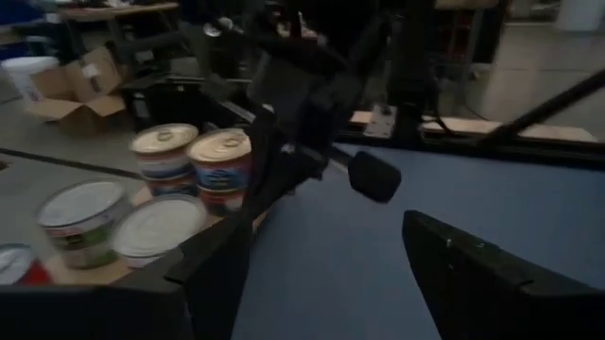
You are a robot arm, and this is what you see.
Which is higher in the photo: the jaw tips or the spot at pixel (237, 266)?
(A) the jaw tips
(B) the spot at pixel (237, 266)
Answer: (A)
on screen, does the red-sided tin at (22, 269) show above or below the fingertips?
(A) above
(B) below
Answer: (B)
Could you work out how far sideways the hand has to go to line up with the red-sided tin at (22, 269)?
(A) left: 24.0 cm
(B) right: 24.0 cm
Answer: (A)
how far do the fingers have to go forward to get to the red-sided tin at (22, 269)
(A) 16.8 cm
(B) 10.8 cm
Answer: (B)
